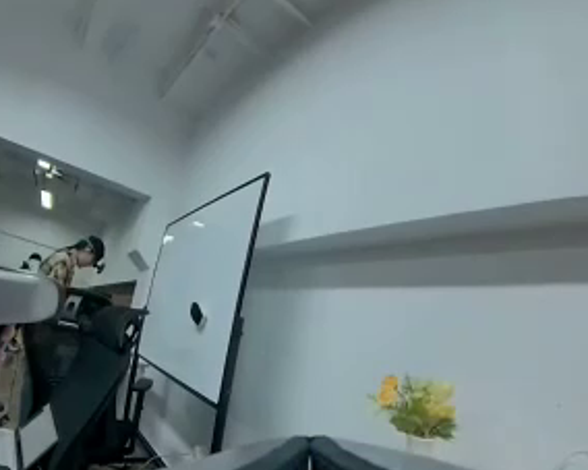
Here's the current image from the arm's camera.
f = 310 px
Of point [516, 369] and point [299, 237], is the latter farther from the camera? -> yes
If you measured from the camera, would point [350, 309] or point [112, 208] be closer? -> point [350, 309]
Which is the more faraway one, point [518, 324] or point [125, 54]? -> point [125, 54]
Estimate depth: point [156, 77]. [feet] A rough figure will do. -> 10
